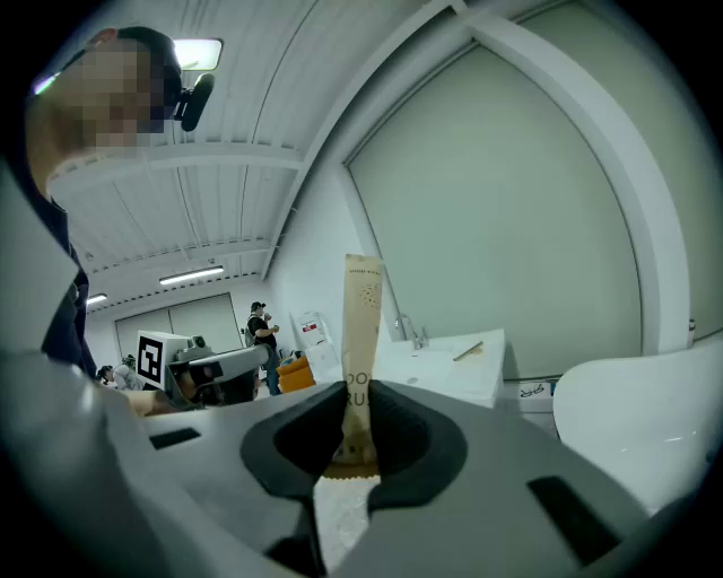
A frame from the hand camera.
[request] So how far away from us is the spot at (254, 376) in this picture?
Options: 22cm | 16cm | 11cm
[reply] 22cm
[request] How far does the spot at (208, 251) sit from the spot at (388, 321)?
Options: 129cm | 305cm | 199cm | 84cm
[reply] 305cm
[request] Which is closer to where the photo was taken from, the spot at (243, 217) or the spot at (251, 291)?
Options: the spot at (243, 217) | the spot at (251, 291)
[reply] the spot at (243, 217)
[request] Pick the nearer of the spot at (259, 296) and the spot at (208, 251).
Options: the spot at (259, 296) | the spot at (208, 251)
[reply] the spot at (208, 251)
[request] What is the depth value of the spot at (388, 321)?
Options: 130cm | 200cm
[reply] 130cm
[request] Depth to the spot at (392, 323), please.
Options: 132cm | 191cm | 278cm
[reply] 132cm
